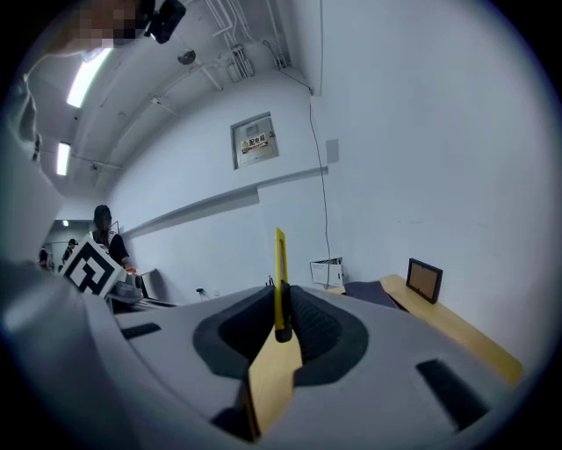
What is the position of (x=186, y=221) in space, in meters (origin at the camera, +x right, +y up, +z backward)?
(-1.247, 0.005, -1.525)

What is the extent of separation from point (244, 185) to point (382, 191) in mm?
1078

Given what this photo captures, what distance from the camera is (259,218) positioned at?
4.326 feet

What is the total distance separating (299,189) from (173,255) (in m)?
1.959

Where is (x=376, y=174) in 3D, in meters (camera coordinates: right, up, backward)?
(0.444, 0.224, -0.526)

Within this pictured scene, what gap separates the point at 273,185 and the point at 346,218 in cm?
69.8

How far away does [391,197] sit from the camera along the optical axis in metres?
0.455

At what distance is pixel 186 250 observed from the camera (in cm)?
153.8

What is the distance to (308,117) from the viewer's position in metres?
1.058

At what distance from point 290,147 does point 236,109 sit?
34.60 inches

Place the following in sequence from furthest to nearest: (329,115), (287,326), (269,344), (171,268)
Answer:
(171,268), (329,115), (269,344), (287,326)

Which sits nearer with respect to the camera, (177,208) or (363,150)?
(363,150)

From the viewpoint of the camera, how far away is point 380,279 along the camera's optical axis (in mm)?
502

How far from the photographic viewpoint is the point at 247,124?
1226mm

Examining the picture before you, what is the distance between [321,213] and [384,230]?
0.594 meters

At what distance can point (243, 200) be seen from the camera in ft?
4.439

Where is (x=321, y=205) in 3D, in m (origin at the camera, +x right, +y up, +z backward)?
(0.346, 0.147, -1.109)

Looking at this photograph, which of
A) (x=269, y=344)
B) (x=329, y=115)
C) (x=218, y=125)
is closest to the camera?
(x=269, y=344)

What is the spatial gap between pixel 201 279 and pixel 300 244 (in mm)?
1375

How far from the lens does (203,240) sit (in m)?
1.472

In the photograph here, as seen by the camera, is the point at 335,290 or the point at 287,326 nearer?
the point at 287,326

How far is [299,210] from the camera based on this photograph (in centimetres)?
115.0

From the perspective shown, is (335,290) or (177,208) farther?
(177,208)
